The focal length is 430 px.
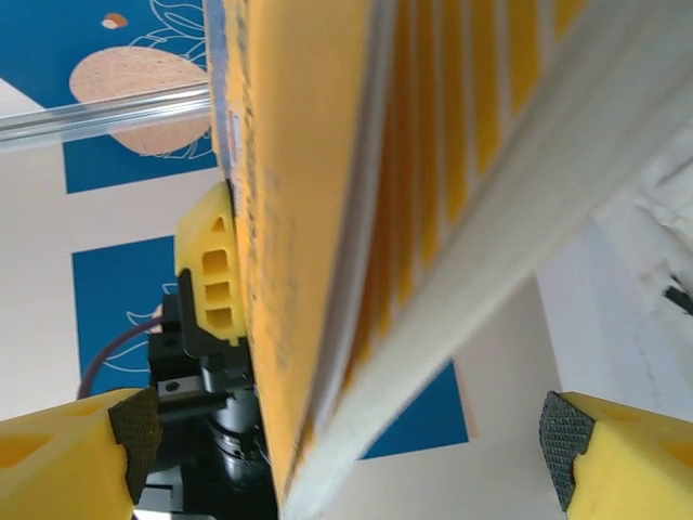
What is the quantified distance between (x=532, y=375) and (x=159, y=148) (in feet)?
2.405

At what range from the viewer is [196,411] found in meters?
0.192

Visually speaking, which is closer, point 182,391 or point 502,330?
point 182,391

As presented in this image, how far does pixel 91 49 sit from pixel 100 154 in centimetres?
19.3

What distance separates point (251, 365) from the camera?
186mm

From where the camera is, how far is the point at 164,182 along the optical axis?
739 mm

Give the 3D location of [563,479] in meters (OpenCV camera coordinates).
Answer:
(0.045, 0.045, 0.086)

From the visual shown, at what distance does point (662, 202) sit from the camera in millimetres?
288

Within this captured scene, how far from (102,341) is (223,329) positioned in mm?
648

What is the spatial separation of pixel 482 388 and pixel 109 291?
2.082 ft

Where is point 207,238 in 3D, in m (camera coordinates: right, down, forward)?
(-0.054, -0.008, 0.169)

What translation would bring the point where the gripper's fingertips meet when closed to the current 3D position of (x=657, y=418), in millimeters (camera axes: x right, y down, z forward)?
(56, -5, -17)

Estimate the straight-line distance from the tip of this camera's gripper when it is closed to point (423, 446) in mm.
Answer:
634

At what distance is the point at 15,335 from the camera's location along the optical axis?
717mm

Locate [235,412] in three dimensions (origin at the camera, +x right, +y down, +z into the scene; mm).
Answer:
(-53, 74, 208)

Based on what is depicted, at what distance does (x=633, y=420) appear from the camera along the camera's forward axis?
0.075 m

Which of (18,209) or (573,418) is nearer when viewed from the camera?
(573,418)

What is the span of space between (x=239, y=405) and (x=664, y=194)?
0.302 meters

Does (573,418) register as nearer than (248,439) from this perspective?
Yes

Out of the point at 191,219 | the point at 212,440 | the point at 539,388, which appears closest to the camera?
the point at 191,219

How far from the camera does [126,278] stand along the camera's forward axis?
0.718 meters

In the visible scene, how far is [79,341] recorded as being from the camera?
70.9 cm

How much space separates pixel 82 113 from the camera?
734mm

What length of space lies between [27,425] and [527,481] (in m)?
0.739

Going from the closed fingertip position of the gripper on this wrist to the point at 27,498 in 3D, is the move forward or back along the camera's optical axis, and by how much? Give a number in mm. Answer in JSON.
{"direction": "back", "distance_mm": 36}

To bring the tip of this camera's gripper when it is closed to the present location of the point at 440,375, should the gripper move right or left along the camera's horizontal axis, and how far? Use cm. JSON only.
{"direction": "right", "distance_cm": 15.1}

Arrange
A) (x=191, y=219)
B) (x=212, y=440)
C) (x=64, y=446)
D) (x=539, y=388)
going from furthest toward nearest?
1. (x=539, y=388)
2. (x=212, y=440)
3. (x=191, y=219)
4. (x=64, y=446)
